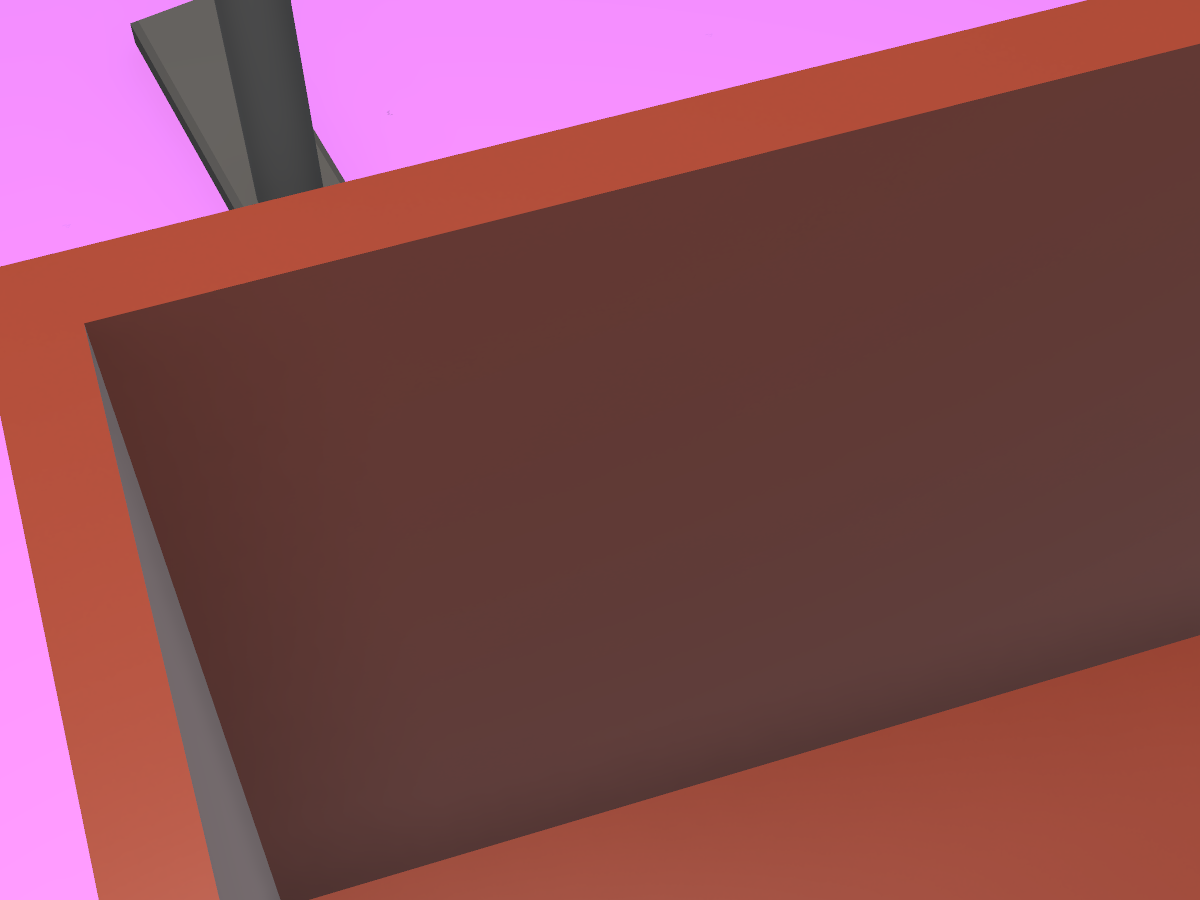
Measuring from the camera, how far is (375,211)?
0.32m

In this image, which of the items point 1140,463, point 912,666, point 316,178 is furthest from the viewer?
point 316,178

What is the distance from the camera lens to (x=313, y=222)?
31.9cm

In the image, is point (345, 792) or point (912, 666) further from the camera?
point (912, 666)

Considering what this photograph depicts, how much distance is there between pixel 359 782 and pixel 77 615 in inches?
6.92

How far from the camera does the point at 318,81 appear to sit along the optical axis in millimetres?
630

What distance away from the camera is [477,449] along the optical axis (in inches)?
14.42

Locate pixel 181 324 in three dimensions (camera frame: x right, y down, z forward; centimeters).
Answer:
(-6.0, -1.8, 31.7)

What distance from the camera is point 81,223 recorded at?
0.60m

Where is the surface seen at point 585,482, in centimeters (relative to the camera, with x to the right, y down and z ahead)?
(-0.3, 0.6, 38.5)

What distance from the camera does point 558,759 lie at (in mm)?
473

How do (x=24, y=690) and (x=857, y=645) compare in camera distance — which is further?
(x=24, y=690)

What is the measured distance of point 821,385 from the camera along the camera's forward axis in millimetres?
383

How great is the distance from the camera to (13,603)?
538 millimetres

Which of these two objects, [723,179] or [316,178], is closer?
[723,179]

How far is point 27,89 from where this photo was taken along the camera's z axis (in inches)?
24.78

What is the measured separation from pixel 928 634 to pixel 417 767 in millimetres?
114

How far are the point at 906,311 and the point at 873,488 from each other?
0.06m

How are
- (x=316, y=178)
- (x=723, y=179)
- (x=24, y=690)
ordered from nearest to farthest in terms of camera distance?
1. (x=723, y=179)
2. (x=24, y=690)
3. (x=316, y=178)

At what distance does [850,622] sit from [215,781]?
170 mm

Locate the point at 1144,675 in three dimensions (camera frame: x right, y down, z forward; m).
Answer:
(0.128, 0.053, 0.521)

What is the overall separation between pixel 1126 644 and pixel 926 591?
0.08 meters
